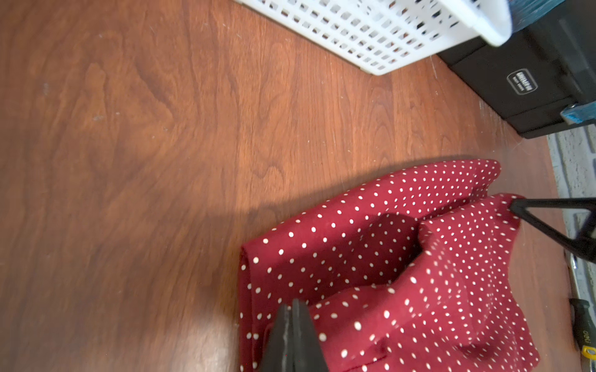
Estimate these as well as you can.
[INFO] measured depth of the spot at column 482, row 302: 0.247 m.
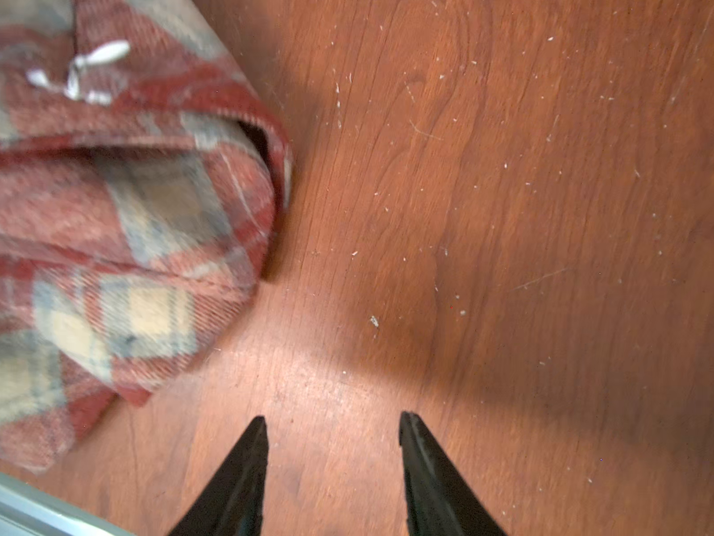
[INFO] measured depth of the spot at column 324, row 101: 0.166 m.
